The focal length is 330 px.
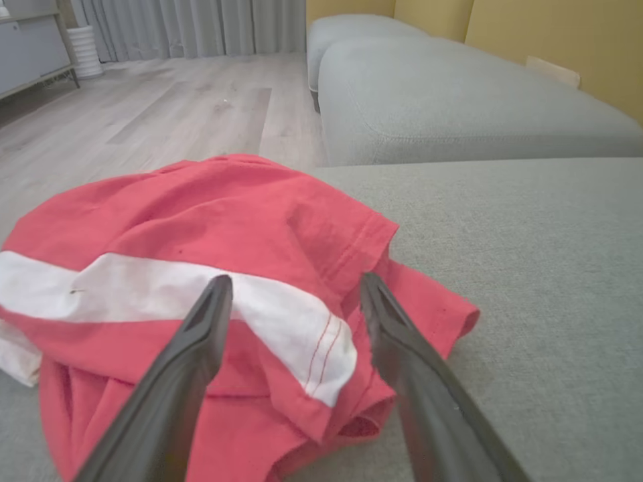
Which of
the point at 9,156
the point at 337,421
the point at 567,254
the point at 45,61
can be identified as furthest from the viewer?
the point at 45,61

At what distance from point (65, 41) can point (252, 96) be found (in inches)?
57.64

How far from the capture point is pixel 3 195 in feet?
3.510

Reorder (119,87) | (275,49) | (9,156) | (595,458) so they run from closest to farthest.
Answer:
(595,458)
(9,156)
(119,87)
(275,49)

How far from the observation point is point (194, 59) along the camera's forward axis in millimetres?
3029

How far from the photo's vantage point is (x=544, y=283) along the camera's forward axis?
0.231m

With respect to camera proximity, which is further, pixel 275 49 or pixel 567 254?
pixel 275 49

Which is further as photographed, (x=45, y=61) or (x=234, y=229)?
(x=45, y=61)

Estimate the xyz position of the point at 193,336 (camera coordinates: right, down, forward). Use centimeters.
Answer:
(-3.1, 2.3, 7.6)

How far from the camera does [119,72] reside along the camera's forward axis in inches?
106.13

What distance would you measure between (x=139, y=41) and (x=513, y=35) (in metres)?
3.321

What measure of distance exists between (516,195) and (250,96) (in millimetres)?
1954

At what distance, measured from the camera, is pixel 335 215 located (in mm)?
197

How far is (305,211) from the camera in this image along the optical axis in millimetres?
184

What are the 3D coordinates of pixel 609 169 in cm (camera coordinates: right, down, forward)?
(32.6, -8.1, 38.8)

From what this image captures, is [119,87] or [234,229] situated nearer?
[234,229]

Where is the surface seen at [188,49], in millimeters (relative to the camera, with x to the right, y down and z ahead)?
(-1295, -1868, 3129)

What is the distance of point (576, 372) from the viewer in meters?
0.182

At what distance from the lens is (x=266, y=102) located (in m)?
1.889

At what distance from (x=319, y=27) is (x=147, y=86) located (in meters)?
1.287

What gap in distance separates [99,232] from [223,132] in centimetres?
145.7

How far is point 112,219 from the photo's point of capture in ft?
0.626

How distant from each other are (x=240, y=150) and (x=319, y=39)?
2.428ft
